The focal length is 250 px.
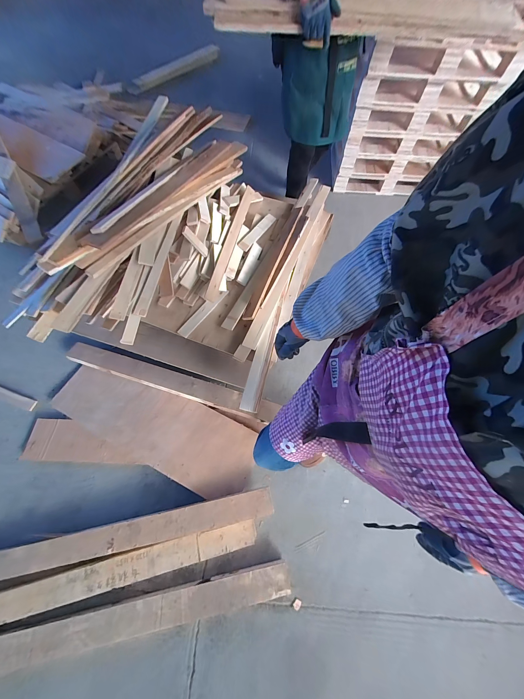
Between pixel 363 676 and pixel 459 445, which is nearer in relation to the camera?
pixel 459 445

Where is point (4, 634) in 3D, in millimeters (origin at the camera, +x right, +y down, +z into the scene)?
(-932, 1033, 897)

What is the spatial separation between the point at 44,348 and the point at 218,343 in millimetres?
1020

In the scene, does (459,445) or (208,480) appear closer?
(459,445)

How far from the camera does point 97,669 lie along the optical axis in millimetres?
881

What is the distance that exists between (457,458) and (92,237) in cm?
104.8

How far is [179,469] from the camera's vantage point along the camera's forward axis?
1.084 m

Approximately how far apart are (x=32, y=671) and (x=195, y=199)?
76.40 inches

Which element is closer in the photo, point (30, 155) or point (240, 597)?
point (240, 597)

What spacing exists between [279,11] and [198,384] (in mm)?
1373

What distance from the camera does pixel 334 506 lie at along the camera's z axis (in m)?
1.080

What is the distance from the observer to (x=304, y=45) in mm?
969

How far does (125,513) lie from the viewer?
1.046 m

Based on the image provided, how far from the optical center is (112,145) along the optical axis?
1.707 metres

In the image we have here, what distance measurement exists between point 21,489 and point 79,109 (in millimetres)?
2427

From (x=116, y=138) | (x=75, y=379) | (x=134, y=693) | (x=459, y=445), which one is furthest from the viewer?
(x=116, y=138)

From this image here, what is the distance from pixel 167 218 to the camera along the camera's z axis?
3.506ft

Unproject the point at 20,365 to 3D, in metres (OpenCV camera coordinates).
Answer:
(-1.267, 0.083, 1.301)

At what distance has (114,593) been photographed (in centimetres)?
94.3

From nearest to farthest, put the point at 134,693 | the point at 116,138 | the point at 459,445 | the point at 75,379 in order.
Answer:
the point at 459,445 < the point at 134,693 < the point at 75,379 < the point at 116,138

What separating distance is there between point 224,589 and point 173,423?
0.662m

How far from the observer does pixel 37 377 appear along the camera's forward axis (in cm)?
128.5

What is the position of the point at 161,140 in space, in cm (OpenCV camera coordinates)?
(-48.7, -101.0, 120.0)
